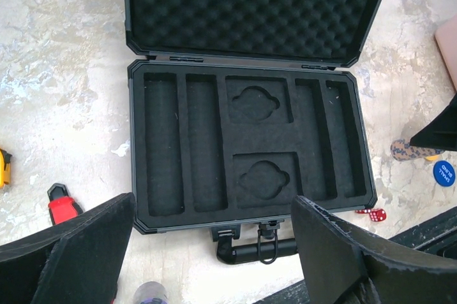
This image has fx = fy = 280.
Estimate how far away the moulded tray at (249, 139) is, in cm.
37.2
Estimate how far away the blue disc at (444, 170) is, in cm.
51.7
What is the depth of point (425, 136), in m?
0.41
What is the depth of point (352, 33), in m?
0.41
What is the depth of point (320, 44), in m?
0.41
